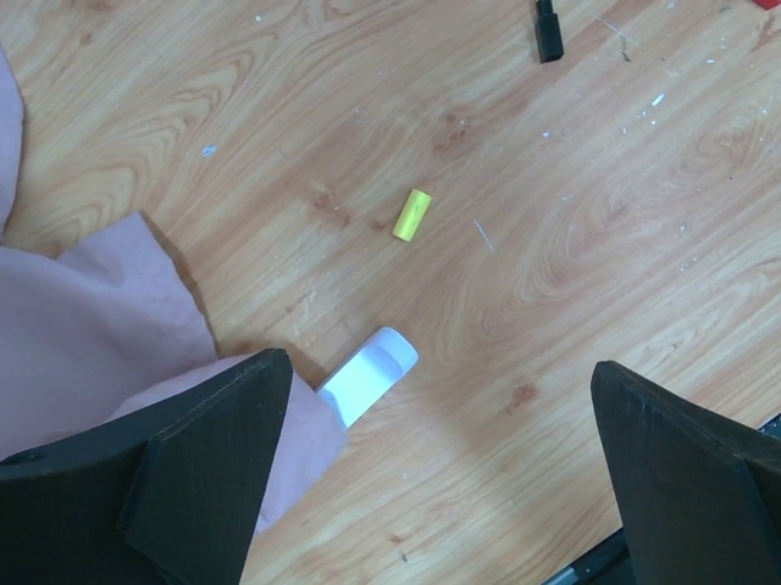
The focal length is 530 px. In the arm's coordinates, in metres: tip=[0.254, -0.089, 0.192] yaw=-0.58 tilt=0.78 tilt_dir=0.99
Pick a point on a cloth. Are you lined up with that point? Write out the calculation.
Cloth: at (59, 341)
Spot straight below the gripper: (442, 301)
Offset right in the image ≈ -0.229 m
Offset up in the image ≈ -0.026 m
Image right, in the arm's axes = (cos(yaw), sin(yaw)) = (cos(-0.58), sin(-0.58)) = (0.836, -0.548)
Image up, in the arm's axes = (-sin(yaw), cos(yaw)) = (0.548, 0.836)
Move = offset right × image right + offset up × image up = -0.229 × (0.836, -0.548) + (-0.026) × (0.548, 0.836) = (-0.206, 0.104) m
New position = tip + move = (0.254, -0.089) + (-0.206, 0.104) = (0.048, 0.015) m
Distance to move = √((-0.206)² + 0.104²) = 0.231 m
Lined up (within 0.02 m)? 0.231 ≥ 0.02, so no
